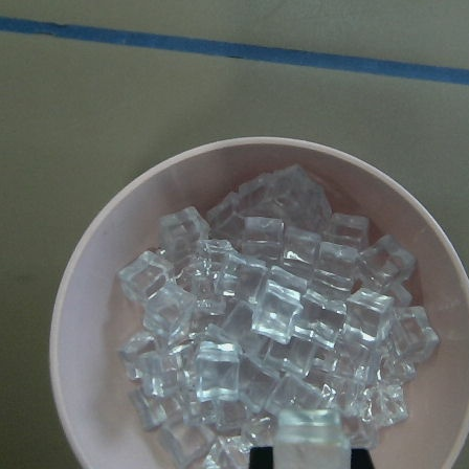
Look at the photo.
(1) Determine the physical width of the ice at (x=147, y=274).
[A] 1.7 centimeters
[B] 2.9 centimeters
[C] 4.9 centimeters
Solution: [B]
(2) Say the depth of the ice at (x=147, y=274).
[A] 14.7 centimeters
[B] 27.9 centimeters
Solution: [B]
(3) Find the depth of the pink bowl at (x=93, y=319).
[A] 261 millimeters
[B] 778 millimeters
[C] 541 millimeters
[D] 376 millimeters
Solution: [A]
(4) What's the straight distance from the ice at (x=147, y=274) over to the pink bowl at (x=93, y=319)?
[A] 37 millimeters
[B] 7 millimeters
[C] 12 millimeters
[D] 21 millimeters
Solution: [A]
